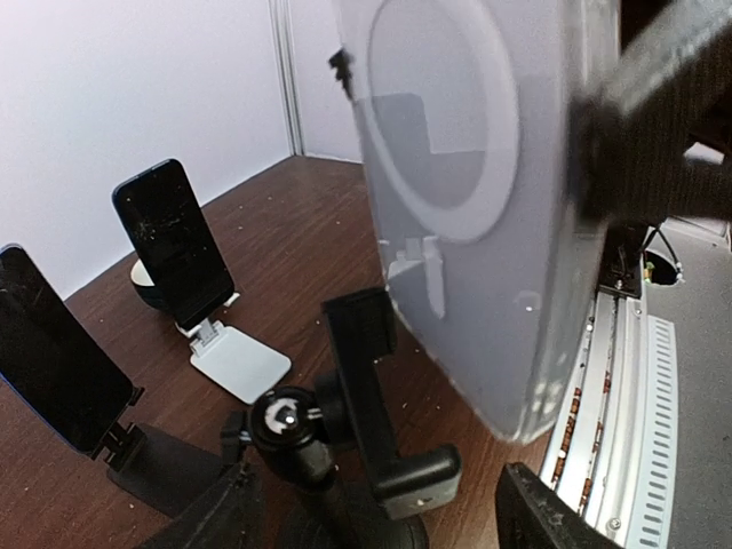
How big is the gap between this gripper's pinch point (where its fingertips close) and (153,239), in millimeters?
285

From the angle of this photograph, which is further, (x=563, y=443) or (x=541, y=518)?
(x=563, y=443)

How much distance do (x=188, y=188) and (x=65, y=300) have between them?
16.86 inches

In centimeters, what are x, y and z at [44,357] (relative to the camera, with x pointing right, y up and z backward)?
(-22.4, -4.8, -19.0)

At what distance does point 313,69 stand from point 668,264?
33.26 inches

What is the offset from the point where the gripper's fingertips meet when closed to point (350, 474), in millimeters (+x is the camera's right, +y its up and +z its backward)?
(-21, -93, -182)

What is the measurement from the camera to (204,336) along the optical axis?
38.9cm

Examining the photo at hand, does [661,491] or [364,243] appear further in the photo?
[364,243]

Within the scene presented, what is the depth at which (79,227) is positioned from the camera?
0.526 m

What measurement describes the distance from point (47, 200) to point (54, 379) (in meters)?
0.463

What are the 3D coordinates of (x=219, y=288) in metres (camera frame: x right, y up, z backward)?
(-0.150, -0.003, -0.348)

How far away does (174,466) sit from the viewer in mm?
289

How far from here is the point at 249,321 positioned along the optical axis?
0.445m

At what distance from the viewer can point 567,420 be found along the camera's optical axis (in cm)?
31.1

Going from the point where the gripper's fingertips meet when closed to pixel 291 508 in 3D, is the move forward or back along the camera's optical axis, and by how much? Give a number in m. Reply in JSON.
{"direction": "forward", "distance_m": 0.174}

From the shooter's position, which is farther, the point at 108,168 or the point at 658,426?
the point at 108,168

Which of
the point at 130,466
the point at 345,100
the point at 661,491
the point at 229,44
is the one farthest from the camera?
the point at 345,100

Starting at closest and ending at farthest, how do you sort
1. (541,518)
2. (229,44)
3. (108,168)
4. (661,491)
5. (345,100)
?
1. (541,518)
2. (661,491)
3. (108,168)
4. (229,44)
5. (345,100)

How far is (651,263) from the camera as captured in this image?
1.572ft

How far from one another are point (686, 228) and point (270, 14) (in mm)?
1012

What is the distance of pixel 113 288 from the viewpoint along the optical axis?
0.521 metres

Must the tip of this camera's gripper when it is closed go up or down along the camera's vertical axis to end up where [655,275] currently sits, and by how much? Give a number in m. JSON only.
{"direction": "up", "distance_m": 0.069}

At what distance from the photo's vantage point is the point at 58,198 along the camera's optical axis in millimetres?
479

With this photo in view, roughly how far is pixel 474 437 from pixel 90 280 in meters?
0.670

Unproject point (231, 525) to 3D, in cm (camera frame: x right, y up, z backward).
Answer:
(-3.3, -5.5, -7.3)

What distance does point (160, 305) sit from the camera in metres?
0.435

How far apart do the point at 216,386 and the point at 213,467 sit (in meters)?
0.098
